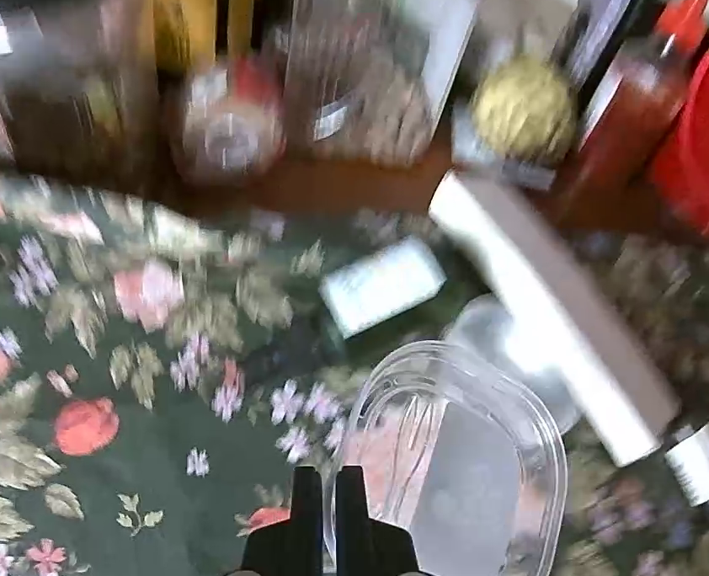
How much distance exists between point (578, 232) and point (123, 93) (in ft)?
0.852

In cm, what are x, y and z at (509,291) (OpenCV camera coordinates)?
(7.0, 0.1, 22.7)

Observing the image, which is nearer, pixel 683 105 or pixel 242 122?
pixel 242 122

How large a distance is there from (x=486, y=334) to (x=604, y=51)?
9.52 inches

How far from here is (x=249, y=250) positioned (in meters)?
0.206

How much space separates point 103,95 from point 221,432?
0.154 metres

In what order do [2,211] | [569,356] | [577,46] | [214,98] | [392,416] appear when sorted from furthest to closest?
[577,46]
[214,98]
[569,356]
[2,211]
[392,416]

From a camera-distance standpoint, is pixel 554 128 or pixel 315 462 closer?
pixel 315 462

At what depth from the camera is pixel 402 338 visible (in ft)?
0.664

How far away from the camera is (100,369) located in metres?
0.197

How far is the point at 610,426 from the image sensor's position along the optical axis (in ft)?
0.656

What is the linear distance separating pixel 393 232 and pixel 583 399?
11.9 cm

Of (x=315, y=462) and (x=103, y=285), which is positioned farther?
(x=103, y=285)

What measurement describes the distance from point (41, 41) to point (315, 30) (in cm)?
13.2

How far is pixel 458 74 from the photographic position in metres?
0.350

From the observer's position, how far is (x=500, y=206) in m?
0.244

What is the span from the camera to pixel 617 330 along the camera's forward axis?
0.746ft

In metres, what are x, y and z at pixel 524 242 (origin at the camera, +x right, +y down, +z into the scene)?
(0.079, -0.023, 0.234)

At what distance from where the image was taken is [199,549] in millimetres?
165

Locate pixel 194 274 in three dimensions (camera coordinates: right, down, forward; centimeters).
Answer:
(-7.4, -0.7, 23.3)

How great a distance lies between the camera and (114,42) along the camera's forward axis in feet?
0.602

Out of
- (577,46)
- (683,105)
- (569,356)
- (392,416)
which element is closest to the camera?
(392,416)

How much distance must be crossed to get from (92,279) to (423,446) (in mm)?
171
